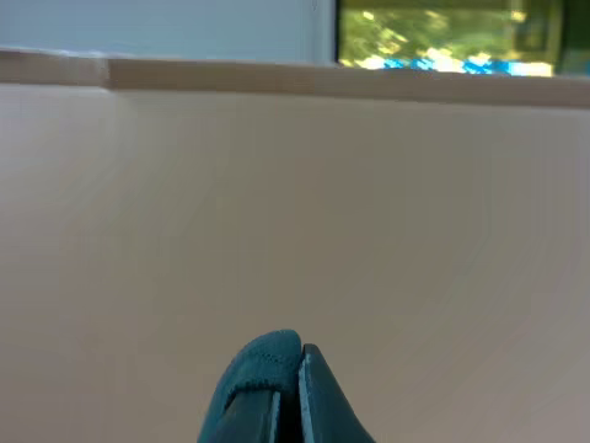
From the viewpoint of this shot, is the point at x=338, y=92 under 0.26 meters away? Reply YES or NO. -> NO
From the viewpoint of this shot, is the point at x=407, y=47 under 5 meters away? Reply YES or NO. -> YES
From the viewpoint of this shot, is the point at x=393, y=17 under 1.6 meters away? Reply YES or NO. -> NO
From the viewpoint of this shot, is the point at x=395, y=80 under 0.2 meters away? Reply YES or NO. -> NO
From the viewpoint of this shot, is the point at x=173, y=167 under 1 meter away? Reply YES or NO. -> YES
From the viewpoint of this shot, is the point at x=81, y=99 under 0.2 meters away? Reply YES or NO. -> NO
